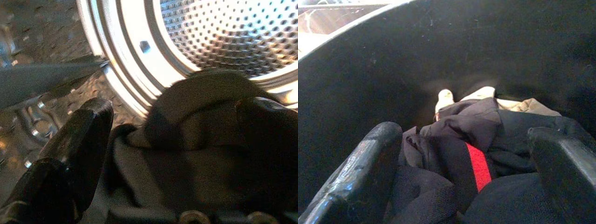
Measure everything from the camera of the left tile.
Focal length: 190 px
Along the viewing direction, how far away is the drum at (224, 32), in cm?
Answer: Close to 36.5 cm.
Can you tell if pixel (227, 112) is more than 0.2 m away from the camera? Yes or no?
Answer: no
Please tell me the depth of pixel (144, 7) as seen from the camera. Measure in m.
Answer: Roughly 0.391 m.
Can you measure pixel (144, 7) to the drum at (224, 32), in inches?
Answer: They're about 6.7 in apart.
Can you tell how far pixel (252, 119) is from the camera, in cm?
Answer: Estimated at 8.7 cm.
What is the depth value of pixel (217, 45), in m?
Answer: The depth is 0.377 m.
